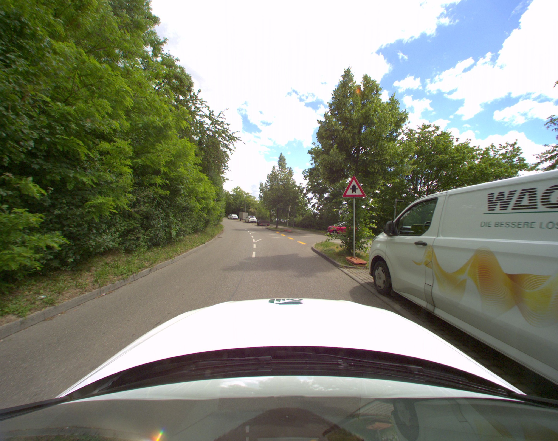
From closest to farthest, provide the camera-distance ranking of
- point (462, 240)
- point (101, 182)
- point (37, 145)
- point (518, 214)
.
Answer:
point (518, 214) < point (462, 240) < point (37, 145) < point (101, 182)

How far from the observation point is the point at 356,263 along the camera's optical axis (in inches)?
261

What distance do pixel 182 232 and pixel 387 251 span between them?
8337 mm

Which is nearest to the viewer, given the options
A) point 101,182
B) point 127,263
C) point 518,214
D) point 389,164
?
point 518,214

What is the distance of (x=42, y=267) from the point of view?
123 inches

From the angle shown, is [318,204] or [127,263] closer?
[127,263]

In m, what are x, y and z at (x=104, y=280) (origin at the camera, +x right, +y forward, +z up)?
(-3.79, 4.43, -1.28)

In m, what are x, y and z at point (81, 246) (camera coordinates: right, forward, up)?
(-4.12, 4.26, -0.54)

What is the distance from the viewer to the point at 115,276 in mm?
4834

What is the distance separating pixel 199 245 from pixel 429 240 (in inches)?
400

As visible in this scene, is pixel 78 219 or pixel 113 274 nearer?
pixel 78 219

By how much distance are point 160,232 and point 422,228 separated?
7.30 m

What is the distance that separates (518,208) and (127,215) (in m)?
7.66

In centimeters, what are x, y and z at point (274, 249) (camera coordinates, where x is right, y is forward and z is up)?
(-44, 1064, -152)

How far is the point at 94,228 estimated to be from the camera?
4.40 m

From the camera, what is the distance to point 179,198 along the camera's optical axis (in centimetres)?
830

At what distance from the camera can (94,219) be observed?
4.24 m

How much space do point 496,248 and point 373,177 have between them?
764cm

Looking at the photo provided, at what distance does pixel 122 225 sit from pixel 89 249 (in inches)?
46.2

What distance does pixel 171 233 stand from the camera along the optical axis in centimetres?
853

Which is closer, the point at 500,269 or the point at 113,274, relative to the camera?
the point at 500,269

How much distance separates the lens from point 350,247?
844cm

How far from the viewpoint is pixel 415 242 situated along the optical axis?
3.05 m
